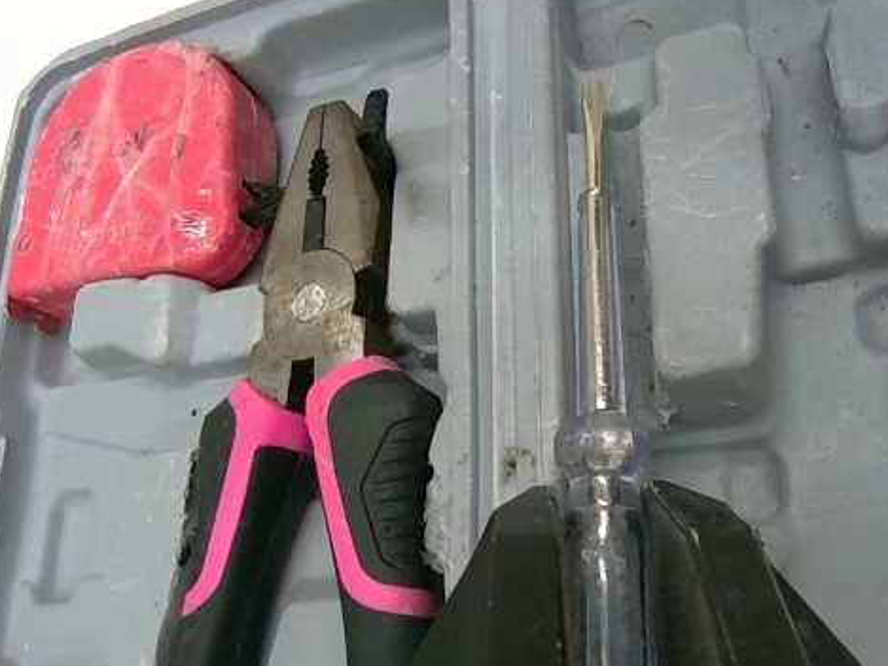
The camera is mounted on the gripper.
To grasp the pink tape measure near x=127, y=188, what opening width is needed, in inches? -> around 2.3 in
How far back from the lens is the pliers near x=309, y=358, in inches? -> around 5.2 in
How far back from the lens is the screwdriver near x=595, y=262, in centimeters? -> around 11.5 cm
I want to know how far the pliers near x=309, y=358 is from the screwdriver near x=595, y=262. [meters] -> around 0.054 m
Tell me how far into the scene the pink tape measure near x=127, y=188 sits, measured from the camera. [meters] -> around 0.156 m
